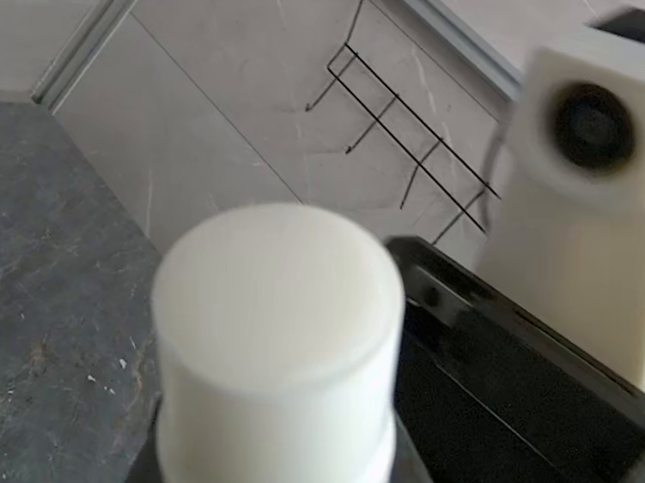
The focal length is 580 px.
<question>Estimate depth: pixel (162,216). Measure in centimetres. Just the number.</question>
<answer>86.1</answer>
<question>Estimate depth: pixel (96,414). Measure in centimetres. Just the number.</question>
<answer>55.7</answer>
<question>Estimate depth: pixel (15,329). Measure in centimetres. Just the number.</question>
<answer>54.3</answer>
